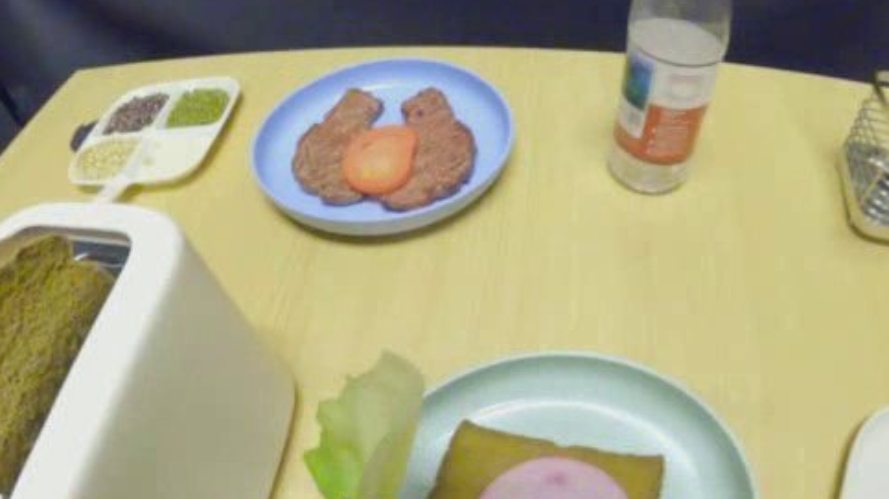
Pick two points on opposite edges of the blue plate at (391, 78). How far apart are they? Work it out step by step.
Real size ≈ 20.5 cm
Edge pixels: (253, 147), (510, 147)
Apparent size = 510 - 253 = 257 px
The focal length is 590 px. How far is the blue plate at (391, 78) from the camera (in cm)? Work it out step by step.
Distance from the camera = focal length * real size / apparent size = 590 * 20.5 / 257 = 47.1 cm
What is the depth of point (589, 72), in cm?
52.2
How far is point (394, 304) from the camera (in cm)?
37.0
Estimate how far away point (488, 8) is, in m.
0.63
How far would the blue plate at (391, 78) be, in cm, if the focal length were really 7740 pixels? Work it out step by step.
Distance from the camera = focal length * real size / apparent size = 7740 * 20.5 / 257 = 617.4 cm
